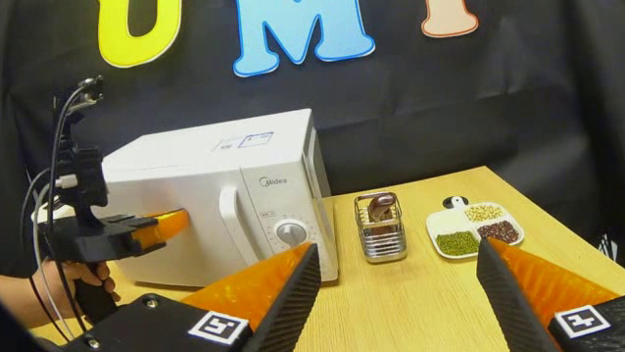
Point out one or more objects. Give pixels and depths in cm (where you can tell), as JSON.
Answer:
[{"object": "pale wooden table", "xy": [393, 335], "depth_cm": 35.9}, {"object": "small wire basket", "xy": [380, 226]}]

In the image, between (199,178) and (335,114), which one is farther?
(335,114)

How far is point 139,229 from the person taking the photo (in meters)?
0.327

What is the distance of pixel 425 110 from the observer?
2.432ft

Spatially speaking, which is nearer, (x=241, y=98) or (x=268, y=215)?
(x=268, y=215)

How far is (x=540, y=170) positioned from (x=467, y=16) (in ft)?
1.741

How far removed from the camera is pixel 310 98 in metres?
0.746

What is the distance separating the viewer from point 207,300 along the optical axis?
0.108m

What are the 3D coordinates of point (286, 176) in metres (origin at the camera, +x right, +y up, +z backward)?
(-0.033, -0.002, -0.400)

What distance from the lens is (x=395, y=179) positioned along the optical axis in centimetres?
81.1

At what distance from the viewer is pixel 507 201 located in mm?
576

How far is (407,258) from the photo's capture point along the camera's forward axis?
50.5cm

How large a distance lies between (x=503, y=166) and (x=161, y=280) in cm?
89.9

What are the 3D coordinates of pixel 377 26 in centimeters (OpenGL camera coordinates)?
(14.6, 40.9, -67.1)

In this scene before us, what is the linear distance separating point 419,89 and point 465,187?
0.994 feet

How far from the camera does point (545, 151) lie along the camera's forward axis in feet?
2.276

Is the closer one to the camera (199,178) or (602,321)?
(602,321)

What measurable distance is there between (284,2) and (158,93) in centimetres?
42.3
